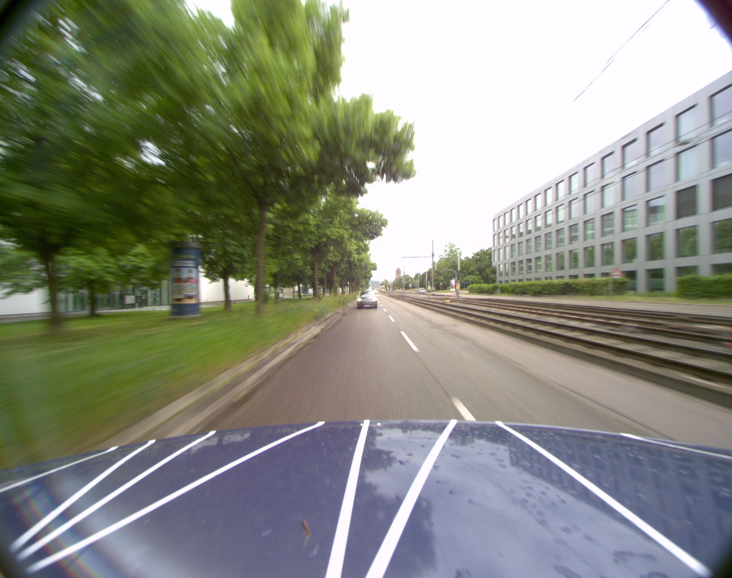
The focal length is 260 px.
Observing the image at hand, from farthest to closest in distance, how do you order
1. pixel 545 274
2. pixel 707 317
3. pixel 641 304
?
pixel 545 274 > pixel 641 304 > pixel 707 317

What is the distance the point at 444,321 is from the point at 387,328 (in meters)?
3.46

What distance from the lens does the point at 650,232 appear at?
25.9 m

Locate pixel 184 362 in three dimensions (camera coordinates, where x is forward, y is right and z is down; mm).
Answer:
(3650, -2593, 999)

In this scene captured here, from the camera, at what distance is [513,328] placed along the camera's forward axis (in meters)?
9.16

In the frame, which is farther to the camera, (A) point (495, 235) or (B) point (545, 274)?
(A) point (495, 235)

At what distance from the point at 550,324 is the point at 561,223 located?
36308 mm

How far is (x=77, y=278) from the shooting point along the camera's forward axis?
16.5m

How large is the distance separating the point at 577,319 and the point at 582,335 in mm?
5005

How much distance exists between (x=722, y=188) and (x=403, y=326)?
30373 millimetres

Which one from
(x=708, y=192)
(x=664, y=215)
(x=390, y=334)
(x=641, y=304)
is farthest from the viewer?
(x=664, y=215)

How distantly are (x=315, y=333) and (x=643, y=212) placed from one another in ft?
119

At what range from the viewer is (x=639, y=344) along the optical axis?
640 cm

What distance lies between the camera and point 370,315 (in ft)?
54.2

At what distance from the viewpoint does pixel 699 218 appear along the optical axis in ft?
72.4

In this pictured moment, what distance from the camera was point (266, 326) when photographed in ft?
25.4

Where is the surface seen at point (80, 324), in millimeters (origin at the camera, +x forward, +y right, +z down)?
(14988, -16711, 1915)

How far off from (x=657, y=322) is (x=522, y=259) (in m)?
41.1

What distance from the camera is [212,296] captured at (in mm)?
48944

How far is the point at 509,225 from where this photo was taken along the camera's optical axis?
52233 mm

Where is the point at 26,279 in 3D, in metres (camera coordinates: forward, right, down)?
(15.71, -20.80, -0.77)

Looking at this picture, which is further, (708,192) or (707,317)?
(708,192)

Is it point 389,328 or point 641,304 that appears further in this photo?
point 641,304
